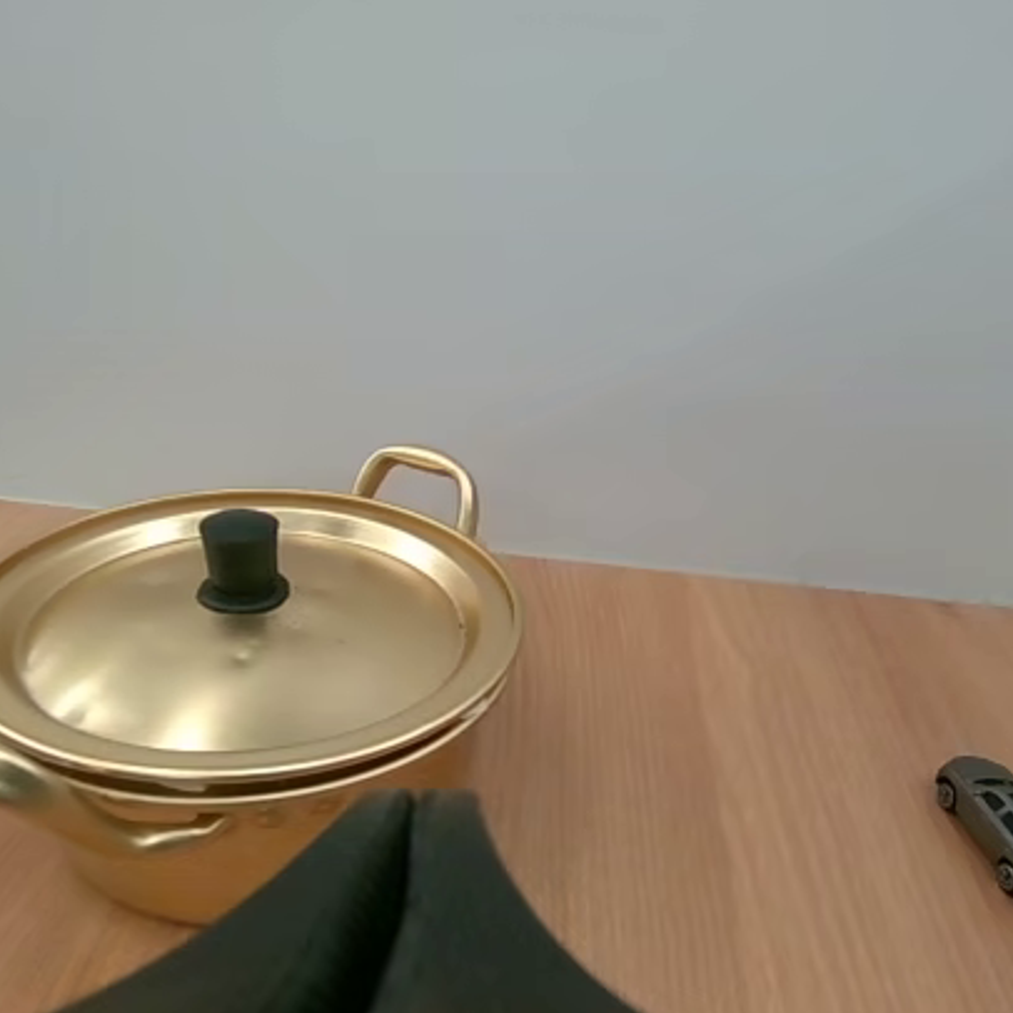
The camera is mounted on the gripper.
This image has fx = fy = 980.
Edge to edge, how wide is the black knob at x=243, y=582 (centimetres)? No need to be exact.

2 centimetres

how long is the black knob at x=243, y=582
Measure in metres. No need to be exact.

0.03 metres

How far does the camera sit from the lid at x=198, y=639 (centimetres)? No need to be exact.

27 centimetres

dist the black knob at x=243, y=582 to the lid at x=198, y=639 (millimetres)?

21 millimetres

